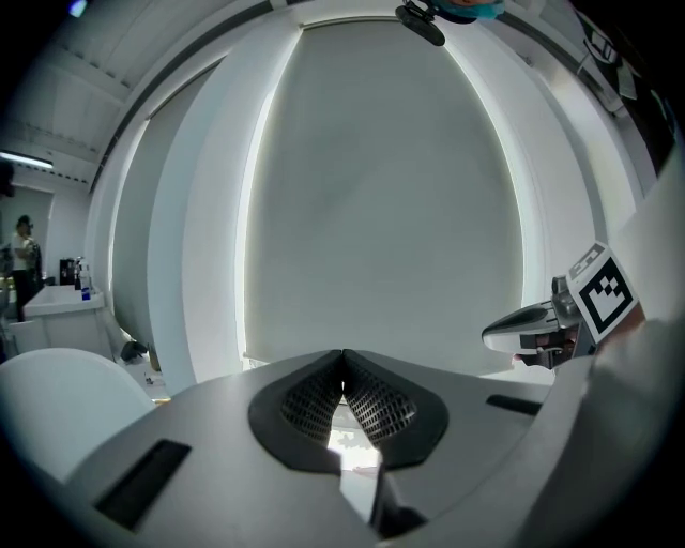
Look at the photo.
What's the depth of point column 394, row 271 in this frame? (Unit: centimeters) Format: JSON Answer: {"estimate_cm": 36.2}
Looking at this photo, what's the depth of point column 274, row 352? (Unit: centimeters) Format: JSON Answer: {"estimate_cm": 40.8}
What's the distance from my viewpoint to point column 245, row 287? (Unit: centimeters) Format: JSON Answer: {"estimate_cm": 41.3}
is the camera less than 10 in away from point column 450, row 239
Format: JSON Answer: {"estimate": false}
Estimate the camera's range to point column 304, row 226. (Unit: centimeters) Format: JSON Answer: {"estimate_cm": 38.5}
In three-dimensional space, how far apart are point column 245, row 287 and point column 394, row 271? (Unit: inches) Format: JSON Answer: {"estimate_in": 15.6}
